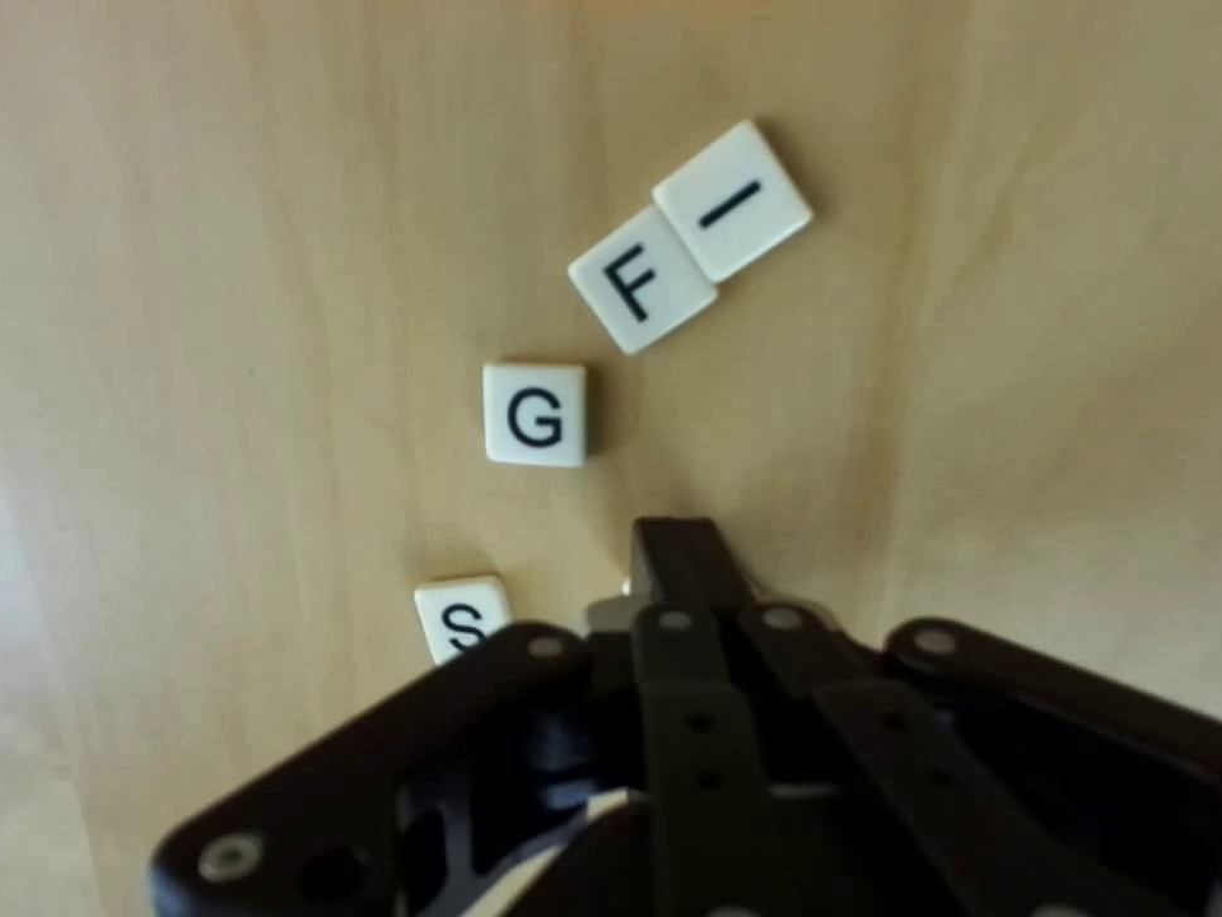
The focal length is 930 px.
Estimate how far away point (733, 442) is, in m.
0.165
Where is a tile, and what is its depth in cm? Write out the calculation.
Position in the image: (730, 201)
Endpoints: (680, 238), (781, 168)
Size in the image = sqrt((781 - 680)**2 + (238 - 168)**2) = 123 px
Physical size ~ 1.8 cm
Depth = focal length * physical size / size in the image = 930 * 1.8 / 123 = 13.6 cm
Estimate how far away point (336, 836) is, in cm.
8.8
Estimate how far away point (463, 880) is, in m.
0.108
